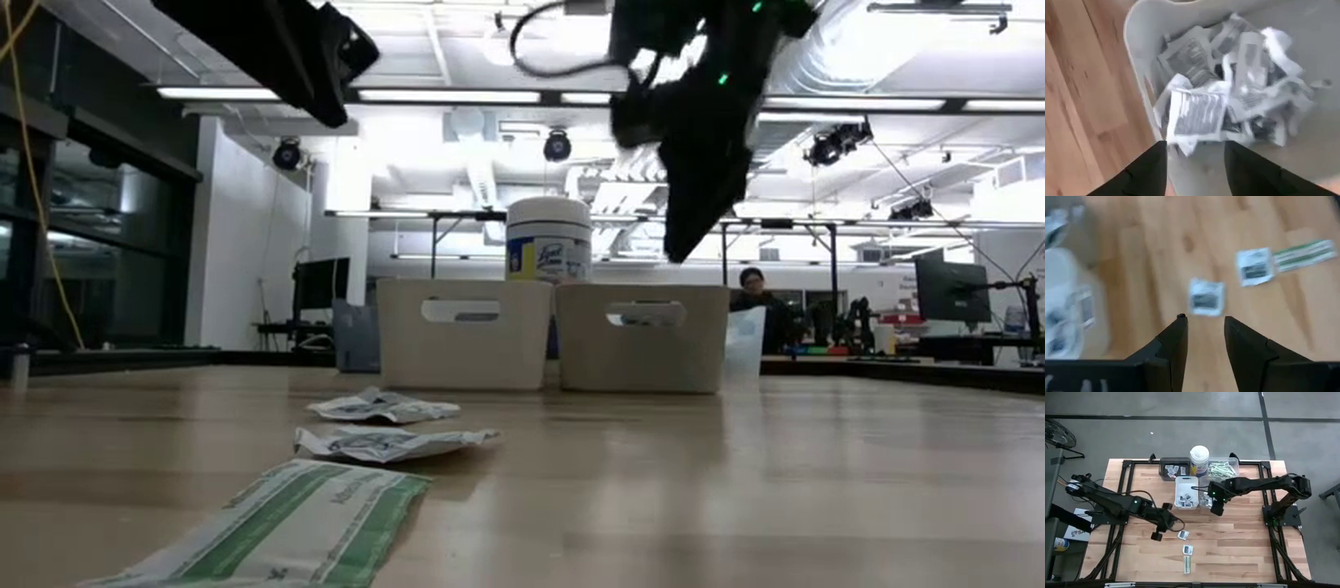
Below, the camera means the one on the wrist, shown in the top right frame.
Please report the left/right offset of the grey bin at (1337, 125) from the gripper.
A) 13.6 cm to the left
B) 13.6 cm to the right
B
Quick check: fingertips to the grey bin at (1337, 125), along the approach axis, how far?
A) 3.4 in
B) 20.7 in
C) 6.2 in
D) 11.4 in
A
